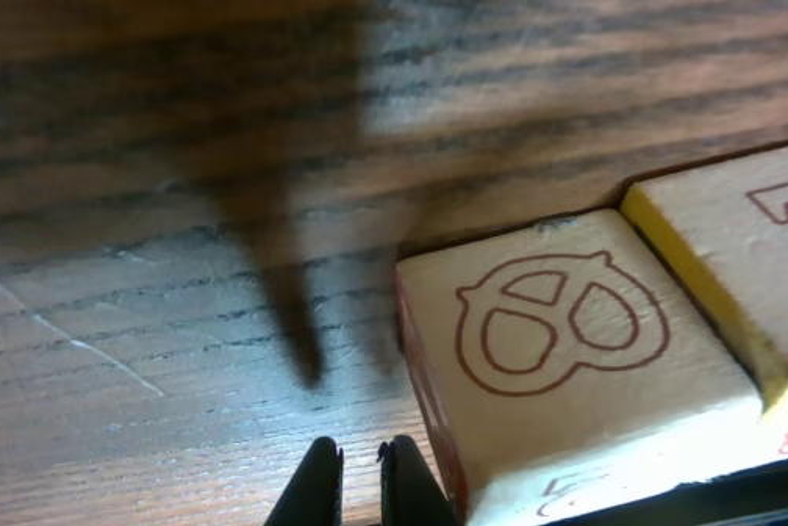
Input: What distance separates the pretzel block seen at (590, 399) from the camera? Roughly is fine. Write numbers in words.
Output: five centimetres
